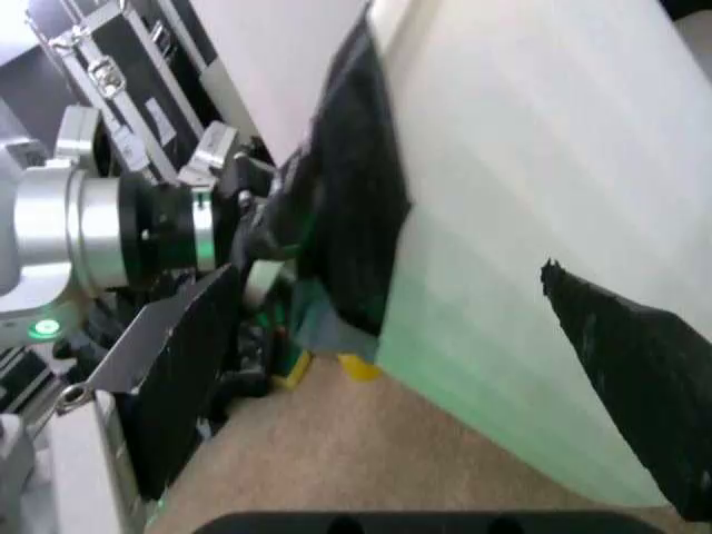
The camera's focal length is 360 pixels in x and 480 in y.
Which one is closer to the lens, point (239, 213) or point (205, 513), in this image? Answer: point (239, 213)
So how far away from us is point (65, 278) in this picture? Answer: 23.8 centimetres
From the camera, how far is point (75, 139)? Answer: 28.2 centimetres
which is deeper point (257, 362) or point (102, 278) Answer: point (257, 362)
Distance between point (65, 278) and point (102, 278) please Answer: 2.1 centimetres
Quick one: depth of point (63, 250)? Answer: 23.8 centimetres
